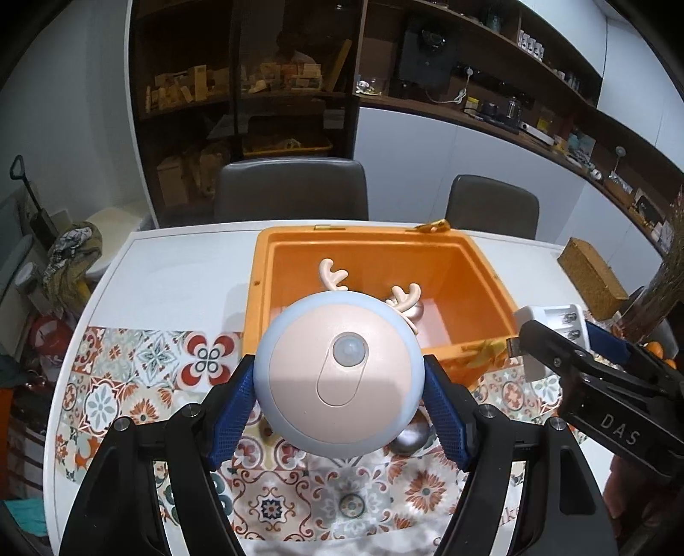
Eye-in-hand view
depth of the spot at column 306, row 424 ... 0.086m
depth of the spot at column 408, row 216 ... 1.068m
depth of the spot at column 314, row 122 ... 1.091m
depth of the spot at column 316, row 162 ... 0.580m
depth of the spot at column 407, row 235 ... 0.335m
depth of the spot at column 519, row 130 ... 1.036m
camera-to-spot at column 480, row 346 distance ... 0.213m
